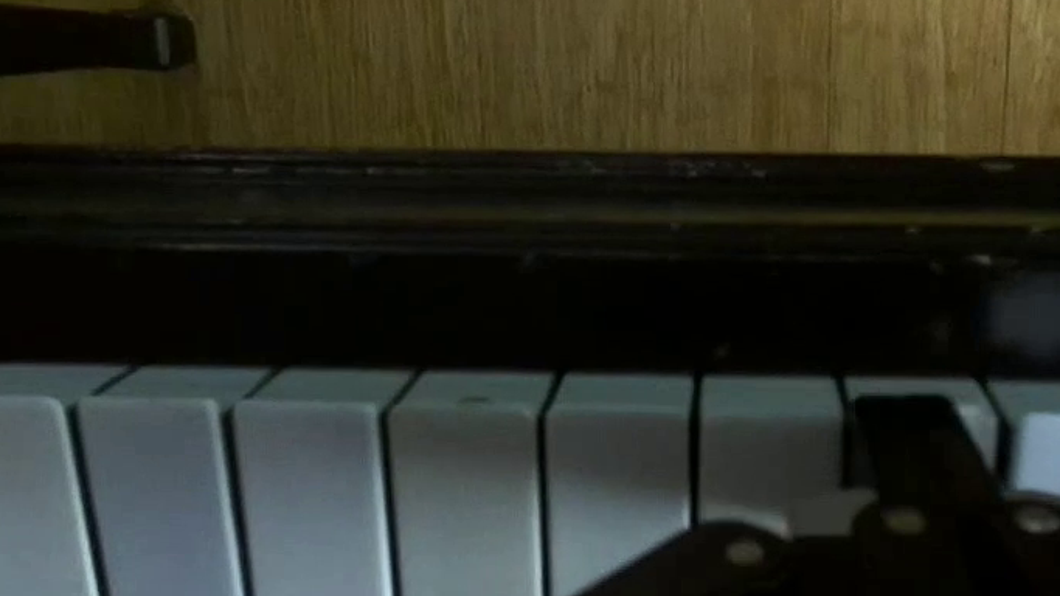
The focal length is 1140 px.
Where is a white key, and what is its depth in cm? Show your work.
Pixel: (464, 415)
Edges: (394, 523), (540, 528)
Span in pixels = √((540 - 394)² + (528 - 523)²) = 146 px
Actual span ≈ 2.3 cm
Distance from the camera = focal length · actual span / span in pixels = 1140 · 2.3 / 146 = 18.0 cm
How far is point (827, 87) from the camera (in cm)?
88.8
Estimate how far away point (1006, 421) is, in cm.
17.0
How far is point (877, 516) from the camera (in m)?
0.127
